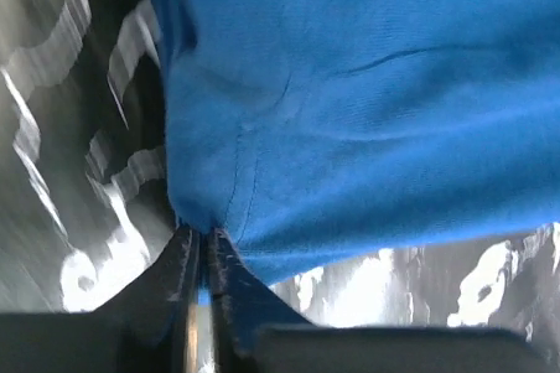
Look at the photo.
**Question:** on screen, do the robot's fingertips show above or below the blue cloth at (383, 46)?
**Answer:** below

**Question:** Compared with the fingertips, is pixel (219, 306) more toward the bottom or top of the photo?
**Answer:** bottom

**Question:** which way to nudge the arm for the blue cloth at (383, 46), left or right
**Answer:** right

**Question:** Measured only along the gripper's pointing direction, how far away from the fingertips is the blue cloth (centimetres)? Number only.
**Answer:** 2.9

